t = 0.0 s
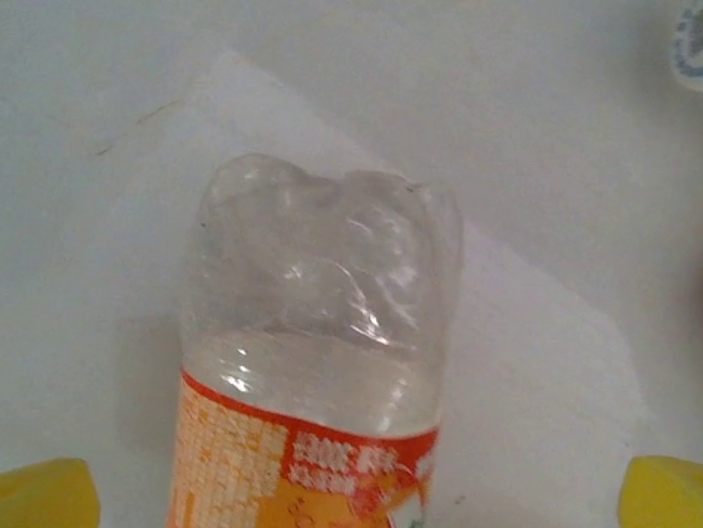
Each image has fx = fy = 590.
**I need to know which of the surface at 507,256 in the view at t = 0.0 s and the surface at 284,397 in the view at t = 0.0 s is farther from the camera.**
the surface at 507,256 in the view at t = 0.0 s

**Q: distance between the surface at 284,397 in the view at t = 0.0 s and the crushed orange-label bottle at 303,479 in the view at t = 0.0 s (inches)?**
0.6 inches

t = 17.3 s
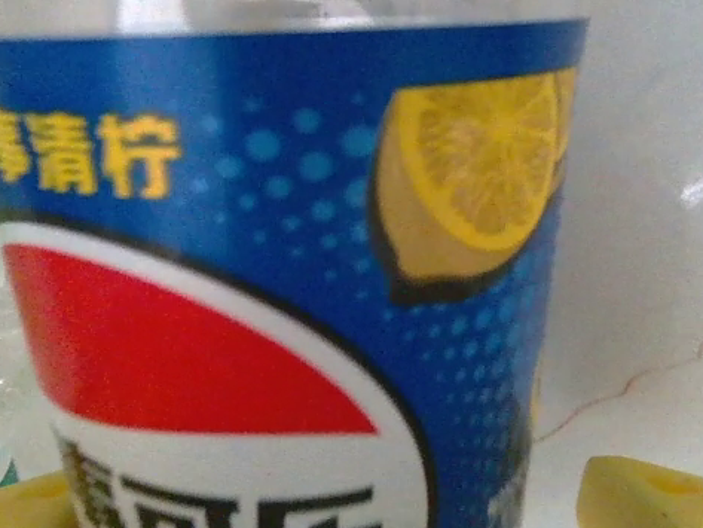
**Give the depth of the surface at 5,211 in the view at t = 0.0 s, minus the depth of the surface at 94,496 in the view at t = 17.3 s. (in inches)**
3.7 inches

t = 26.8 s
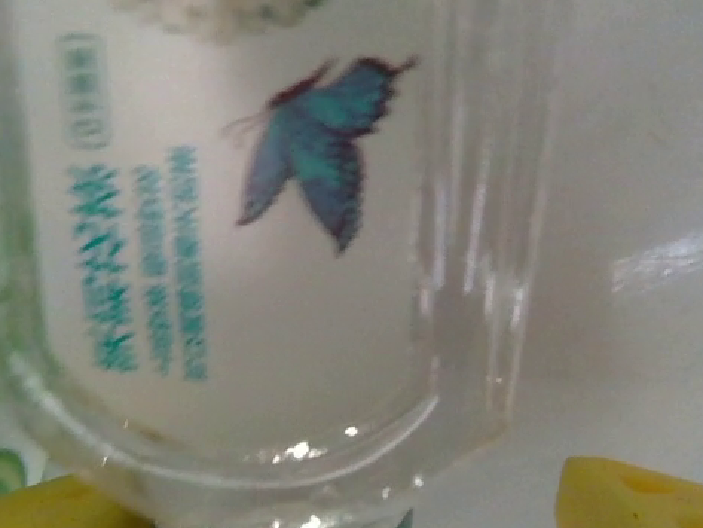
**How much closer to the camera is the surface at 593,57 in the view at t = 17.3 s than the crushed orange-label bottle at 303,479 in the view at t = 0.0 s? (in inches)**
1.0 inches

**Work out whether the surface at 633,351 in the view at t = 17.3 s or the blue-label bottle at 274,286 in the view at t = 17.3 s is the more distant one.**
the surface at 633,351 in the view at t = 17.3 s

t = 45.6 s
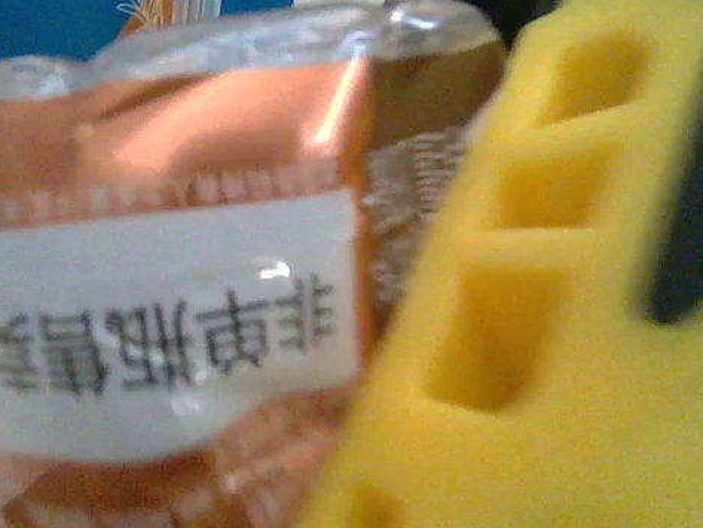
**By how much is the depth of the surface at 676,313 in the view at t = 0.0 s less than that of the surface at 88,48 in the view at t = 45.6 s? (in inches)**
17.1 inches

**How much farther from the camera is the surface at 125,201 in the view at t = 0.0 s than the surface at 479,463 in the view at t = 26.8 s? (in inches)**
1.4 inches

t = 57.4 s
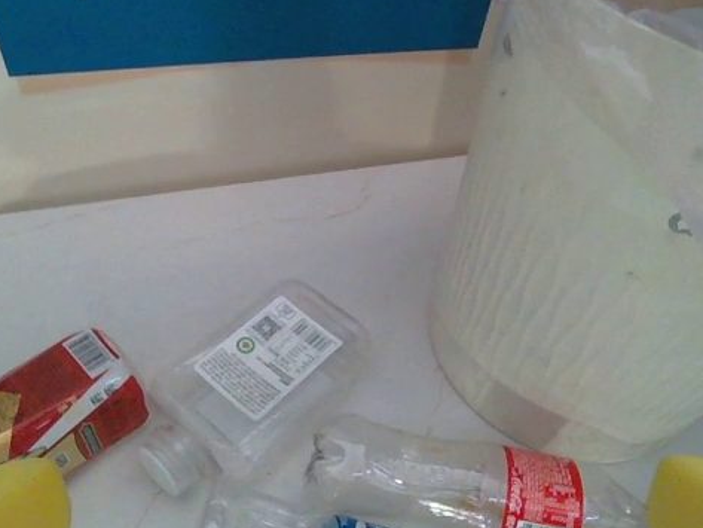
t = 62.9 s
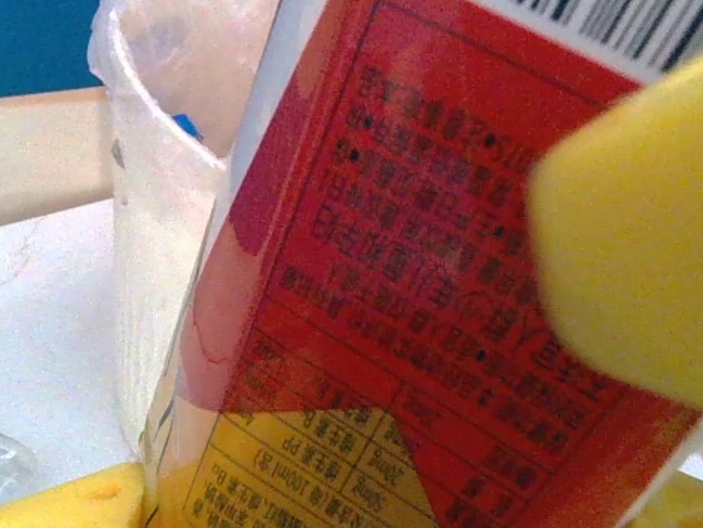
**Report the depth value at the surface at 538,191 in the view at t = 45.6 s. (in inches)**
1.9 inches

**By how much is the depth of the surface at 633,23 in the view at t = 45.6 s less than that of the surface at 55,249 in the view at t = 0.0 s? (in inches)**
4.0 inches

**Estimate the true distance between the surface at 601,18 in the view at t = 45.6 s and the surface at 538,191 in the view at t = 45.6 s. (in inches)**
0.7 inches

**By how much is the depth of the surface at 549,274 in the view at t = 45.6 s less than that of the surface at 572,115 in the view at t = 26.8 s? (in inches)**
2.0 inches

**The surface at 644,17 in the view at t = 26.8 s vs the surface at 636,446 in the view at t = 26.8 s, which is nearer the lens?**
the surface at 644,17 in the view at t = 26.8 s

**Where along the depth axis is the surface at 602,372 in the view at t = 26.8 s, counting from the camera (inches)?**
4.2 inches

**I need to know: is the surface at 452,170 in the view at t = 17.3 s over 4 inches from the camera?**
no

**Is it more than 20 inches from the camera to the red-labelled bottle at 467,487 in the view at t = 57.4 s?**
no

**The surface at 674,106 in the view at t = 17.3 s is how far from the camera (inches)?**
3.2 inches

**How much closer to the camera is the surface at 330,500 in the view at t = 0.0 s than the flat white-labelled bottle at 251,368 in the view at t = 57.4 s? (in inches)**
10.9 inches

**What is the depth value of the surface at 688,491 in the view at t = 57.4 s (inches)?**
3.3 inches

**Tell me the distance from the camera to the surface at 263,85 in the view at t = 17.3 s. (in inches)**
1.5 inches

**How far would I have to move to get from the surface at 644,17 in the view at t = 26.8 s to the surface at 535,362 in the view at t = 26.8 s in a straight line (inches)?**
2.3 inches

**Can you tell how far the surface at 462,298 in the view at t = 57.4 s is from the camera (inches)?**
15.7 inches

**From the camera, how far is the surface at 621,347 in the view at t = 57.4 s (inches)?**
12.3 inches

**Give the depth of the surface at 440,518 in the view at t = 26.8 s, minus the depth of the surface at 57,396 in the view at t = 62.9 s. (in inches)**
-12.2 inches

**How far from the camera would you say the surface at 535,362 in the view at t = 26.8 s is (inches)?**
4.2 inches

